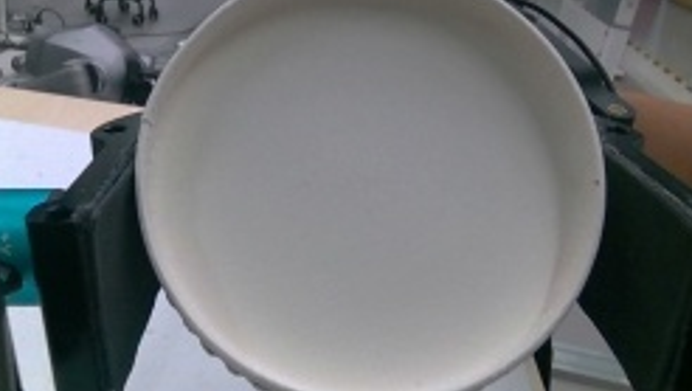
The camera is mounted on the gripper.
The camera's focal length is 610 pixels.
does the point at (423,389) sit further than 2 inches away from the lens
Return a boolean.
true
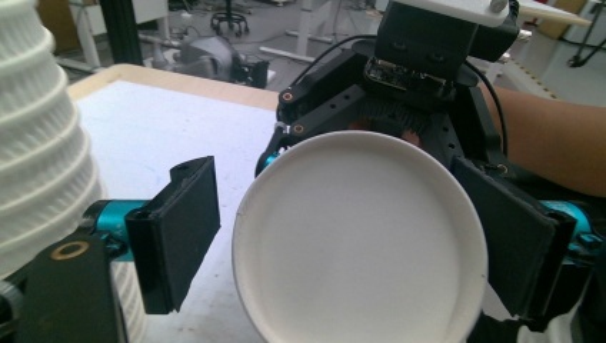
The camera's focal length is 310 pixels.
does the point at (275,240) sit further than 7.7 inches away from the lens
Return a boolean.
false
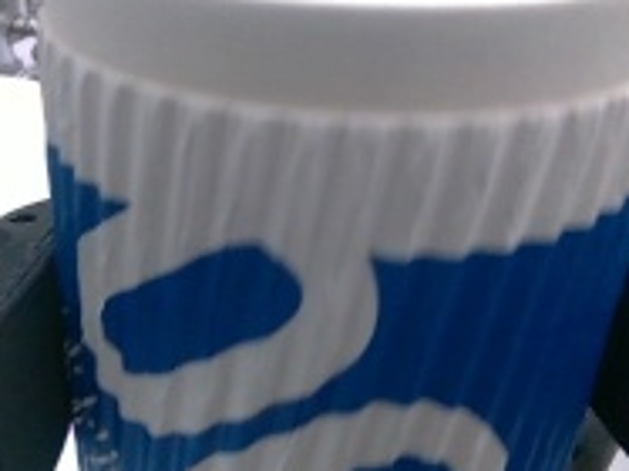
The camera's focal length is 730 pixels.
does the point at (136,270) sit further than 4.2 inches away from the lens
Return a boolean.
false
